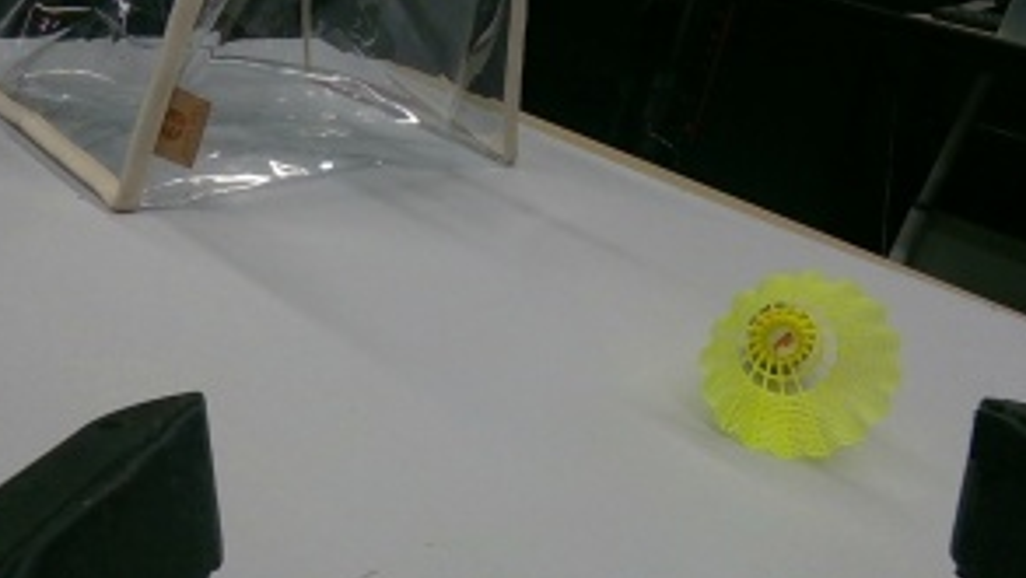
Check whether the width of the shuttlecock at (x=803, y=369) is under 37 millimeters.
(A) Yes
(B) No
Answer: B
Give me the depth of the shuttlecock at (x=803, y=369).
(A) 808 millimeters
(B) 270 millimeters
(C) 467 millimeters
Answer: B
